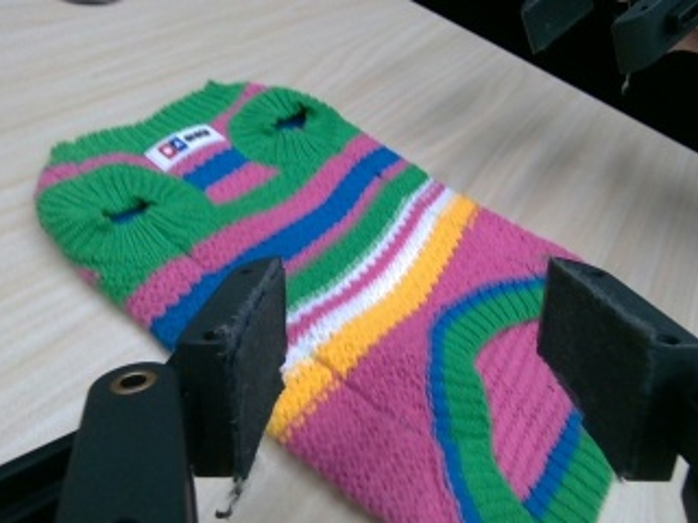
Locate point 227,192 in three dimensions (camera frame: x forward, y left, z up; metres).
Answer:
(0.227, 0.057, 0.032)

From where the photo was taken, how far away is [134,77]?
0.907 feet

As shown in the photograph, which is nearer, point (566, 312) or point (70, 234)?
point (566, 312)

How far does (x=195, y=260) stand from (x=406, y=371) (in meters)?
0.094

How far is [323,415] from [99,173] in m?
0.144

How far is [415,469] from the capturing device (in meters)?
0.158

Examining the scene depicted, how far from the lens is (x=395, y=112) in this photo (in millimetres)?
313

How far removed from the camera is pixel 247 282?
3.55 inches

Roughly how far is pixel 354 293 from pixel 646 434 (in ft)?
0.458

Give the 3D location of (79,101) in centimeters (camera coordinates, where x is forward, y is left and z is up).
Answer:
(25.3, 14.0, 8.4)

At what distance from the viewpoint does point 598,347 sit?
0.081 meters

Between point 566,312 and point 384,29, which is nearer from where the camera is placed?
point 566,312

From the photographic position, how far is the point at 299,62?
1.070ft

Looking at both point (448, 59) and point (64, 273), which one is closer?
point (64, 273)

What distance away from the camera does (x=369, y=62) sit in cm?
34.8

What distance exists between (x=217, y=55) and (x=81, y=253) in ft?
0.596

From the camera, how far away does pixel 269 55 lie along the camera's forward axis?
32.3cm

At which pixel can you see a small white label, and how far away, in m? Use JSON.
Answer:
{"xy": [184, 142], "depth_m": 0.237}
